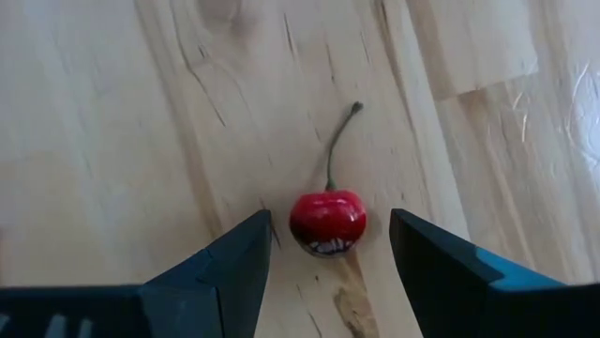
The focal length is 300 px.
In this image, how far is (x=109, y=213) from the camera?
10.6 cm

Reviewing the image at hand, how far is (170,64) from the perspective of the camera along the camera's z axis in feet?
0.352

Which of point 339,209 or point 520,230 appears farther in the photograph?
point 520,230

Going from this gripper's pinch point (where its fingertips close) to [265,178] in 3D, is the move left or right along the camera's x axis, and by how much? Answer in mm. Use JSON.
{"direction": "left", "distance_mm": 23}

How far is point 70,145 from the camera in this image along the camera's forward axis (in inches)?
4.14

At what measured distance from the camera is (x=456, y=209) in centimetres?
11.5

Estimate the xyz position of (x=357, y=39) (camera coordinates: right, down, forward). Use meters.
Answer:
(0.020, -0.048, 0.111)

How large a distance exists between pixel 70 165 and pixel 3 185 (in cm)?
2.3

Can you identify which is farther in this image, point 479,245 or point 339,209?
point 479,245

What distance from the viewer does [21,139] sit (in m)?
0.104

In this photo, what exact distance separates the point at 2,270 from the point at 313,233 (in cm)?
10.9

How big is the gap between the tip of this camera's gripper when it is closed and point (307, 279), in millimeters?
23

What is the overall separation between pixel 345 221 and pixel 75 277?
0.097m

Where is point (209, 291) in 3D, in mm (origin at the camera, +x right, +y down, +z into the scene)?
(-17, 22, 55)

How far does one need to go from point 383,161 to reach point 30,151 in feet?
0.409

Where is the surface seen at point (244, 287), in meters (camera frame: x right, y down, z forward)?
(-0.014, 0.028, 0.073)

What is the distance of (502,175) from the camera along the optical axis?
0.116 meters

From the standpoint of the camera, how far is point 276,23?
109 mm

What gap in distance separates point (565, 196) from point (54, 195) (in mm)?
190

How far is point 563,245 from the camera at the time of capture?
118mm

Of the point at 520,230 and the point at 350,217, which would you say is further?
the point at 520,230

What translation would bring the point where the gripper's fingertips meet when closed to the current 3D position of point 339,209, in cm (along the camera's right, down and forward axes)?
(0.1, -0.6, -1.5)

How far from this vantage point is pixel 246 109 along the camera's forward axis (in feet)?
0.357

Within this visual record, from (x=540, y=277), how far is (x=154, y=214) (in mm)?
111

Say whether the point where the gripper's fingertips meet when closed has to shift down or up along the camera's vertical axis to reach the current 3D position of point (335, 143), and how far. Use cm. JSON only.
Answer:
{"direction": "up", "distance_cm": 2.8}
